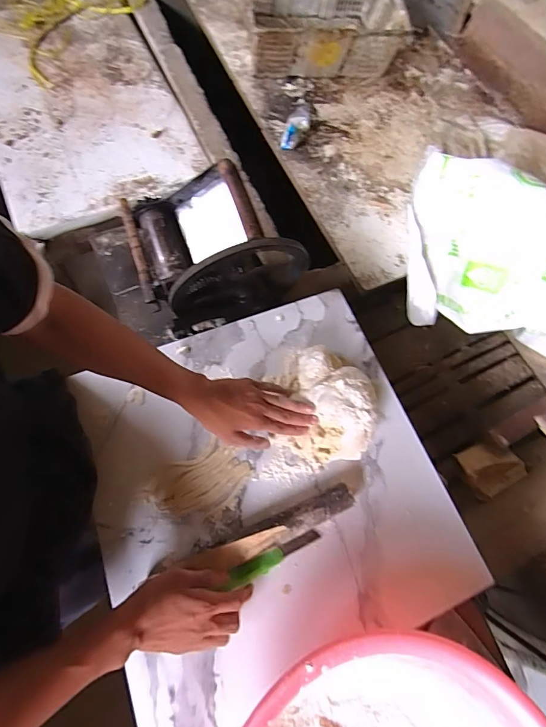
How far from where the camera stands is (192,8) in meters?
1.142

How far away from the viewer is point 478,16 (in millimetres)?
1183

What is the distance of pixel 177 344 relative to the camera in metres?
0.654

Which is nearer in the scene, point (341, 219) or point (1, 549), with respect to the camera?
point (1, 549)

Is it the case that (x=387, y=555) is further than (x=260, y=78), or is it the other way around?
(x=260, y=78)

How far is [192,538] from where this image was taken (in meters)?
0.585

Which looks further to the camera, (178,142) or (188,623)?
(178,142)

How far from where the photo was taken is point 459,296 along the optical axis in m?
0.950

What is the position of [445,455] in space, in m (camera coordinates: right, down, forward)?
(0.423, 0.215, 1.067)

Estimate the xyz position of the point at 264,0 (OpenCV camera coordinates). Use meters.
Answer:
(-0.028, -1.162, 1.120)

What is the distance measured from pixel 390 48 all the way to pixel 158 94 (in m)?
0.712

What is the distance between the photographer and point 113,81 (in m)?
1.074

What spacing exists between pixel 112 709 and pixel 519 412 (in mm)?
1891

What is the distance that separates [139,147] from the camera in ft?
3.307

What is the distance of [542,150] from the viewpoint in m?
1.101

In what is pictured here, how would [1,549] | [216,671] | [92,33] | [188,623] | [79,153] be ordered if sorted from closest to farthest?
[1,549] < [188,623] < [216,671] < [79,153] < [92,33]

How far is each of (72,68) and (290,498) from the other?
131.9 centimetres

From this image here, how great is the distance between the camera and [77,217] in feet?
3.065

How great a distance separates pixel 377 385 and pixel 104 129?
0.993 m

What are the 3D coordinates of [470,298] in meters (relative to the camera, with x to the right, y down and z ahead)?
(0.451, -0.159, 0.940)

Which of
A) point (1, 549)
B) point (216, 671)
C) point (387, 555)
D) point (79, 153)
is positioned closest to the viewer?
point (1, 549)

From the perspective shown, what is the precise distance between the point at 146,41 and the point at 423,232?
3.335 ft

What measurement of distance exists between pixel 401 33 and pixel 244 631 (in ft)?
4.788
